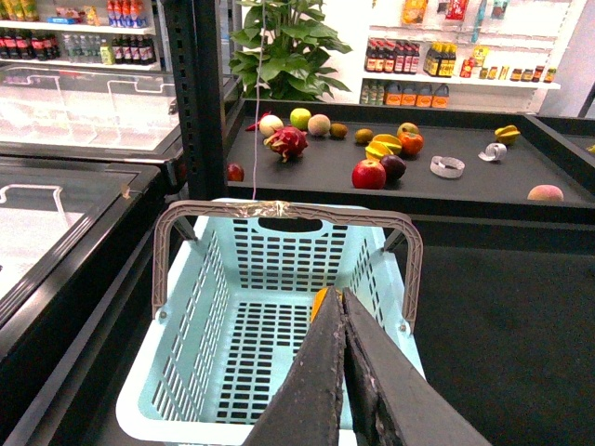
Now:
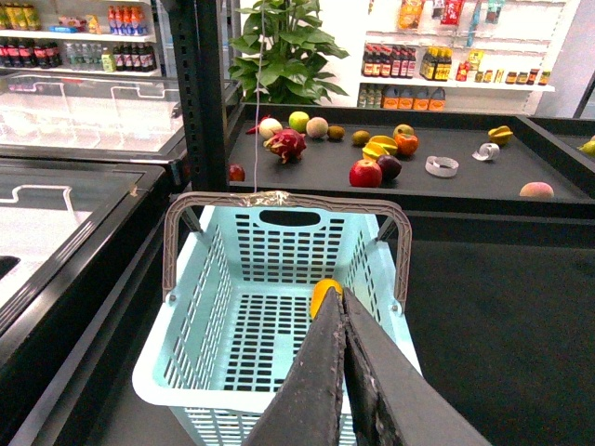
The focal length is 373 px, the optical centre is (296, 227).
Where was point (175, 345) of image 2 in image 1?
[165, 366]
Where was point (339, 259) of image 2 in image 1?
[342, 267]
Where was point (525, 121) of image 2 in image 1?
[533, 120]
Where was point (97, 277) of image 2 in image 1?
[85, 286]
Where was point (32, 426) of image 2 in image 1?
out of view
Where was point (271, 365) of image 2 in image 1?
[269, 380]
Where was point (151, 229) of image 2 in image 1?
[144, 232]
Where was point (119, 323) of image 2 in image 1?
[108, 336]
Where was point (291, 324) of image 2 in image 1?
[290, 335]
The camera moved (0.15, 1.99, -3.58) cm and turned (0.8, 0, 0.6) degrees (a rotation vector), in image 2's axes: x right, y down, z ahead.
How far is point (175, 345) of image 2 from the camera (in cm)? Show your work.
Same point in image 1: (165, 366)
Lens distortion: small
With the camera's turn undone = (165, 366) rotated by (-0.8, 0, -0.6) degrees = (166, 373)
Parallax in y = 373 - 345 = 28 px
Pixels from centre = 373 - 227 = 146 px
Depth = (focal length · move down - pixels from centre · move ahead) / parallax = (373 · 1.99 - 146 · (-3.58)) / 28 = (742.27 - (-522.68)) / 28 = 1264.95 / 28 = 45.2 cm
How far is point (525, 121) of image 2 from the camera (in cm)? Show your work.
Same point in image 1: (533, 120)
Lens distortion: small
With the camera's turn undone = (533, 120) rotated by (-0.8, 0, -0.6) degrees = (531, 123)
Parallax in x = 531 - 525 = 6 px, too small to triangulate
Depth by eye ≈ 157.9 cm
